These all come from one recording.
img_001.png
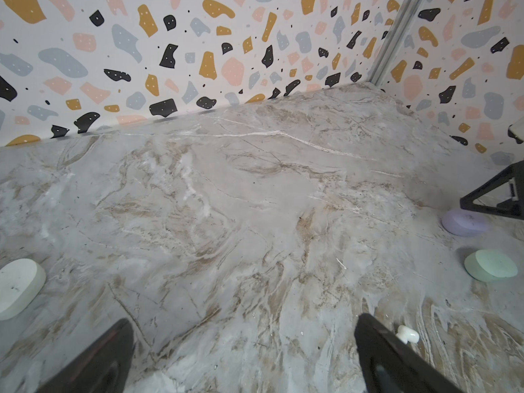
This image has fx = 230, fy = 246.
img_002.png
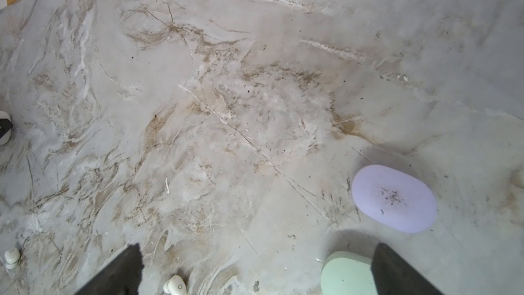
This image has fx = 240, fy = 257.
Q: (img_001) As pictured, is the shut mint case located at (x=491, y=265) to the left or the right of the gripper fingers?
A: right
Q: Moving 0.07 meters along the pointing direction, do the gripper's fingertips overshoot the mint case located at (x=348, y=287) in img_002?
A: yep
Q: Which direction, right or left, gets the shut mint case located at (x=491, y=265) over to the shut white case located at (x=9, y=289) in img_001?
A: left
